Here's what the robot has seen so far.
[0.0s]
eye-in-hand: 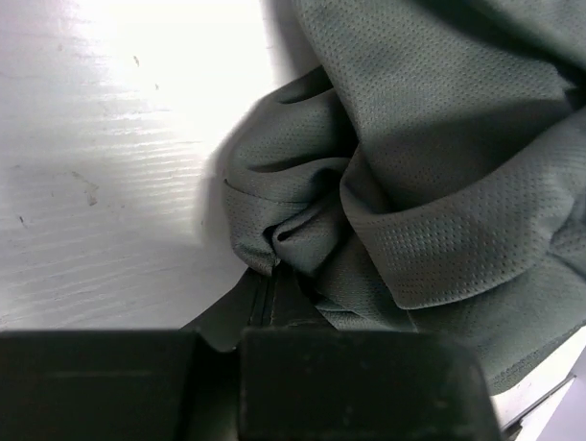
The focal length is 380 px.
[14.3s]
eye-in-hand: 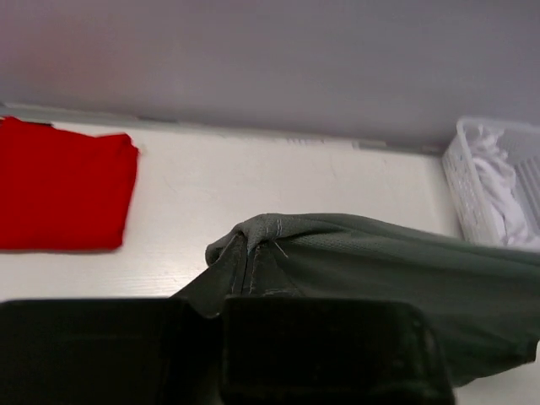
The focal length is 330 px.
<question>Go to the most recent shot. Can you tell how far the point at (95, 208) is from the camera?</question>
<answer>50.7 cm.</answer>
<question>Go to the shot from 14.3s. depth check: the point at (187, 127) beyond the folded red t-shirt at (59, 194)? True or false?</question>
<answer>True.</answer>
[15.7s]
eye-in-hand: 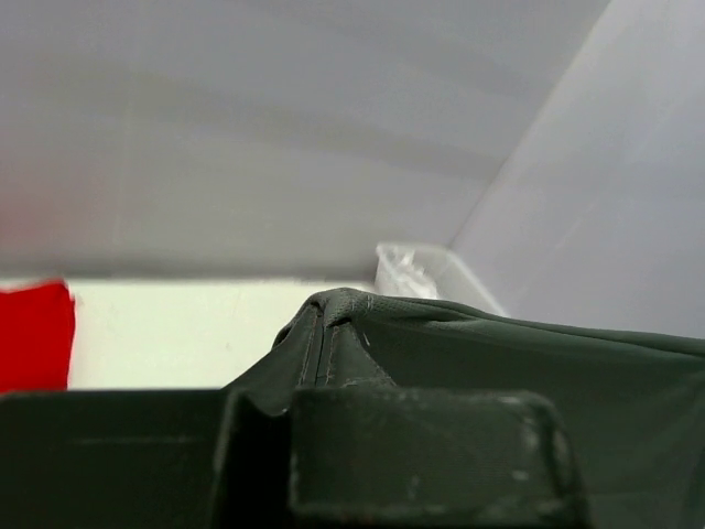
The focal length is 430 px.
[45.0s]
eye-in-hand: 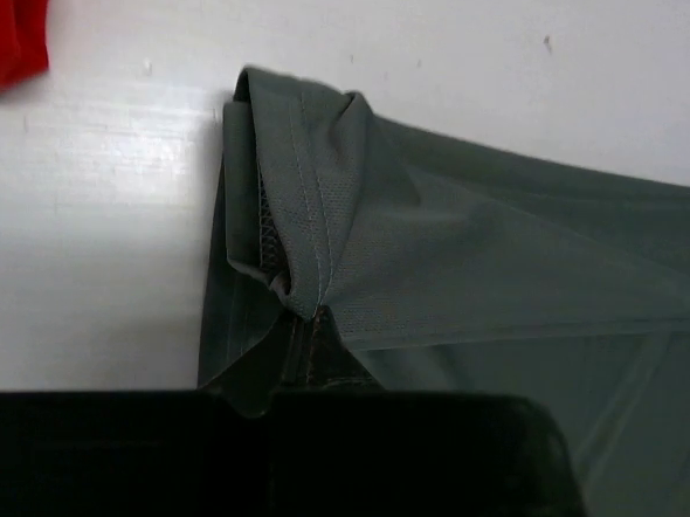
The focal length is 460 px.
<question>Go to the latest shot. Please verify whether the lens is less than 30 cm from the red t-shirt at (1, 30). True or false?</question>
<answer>True.</answer>
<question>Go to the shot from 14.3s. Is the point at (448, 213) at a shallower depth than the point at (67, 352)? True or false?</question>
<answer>False.</answer>
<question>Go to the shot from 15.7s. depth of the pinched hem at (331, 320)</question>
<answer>12.8 cm.</answer>
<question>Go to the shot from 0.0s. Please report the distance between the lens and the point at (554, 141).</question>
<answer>8.8 cm.</answer>
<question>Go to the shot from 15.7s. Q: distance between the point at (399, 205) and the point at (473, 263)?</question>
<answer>27.6 cm.</answer>
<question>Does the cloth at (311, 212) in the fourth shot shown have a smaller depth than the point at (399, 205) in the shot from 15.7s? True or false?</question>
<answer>True.</answer>
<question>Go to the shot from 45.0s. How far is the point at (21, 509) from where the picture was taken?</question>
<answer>2.8 cm.</answer>
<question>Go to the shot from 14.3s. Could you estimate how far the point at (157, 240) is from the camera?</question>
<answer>54.9 cm.</answer>
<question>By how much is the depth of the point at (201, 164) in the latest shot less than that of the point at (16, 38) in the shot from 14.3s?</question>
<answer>28.2 cm.</answer>
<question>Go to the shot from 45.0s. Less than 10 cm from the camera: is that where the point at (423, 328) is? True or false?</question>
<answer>False.</answer>
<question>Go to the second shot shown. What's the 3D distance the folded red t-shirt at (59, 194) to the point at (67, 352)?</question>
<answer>56.2 cm.</answer>
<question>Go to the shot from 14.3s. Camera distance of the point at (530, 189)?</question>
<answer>75.1 cm.</answer>
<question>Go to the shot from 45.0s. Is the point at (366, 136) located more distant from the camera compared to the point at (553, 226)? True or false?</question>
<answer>False.</answer>
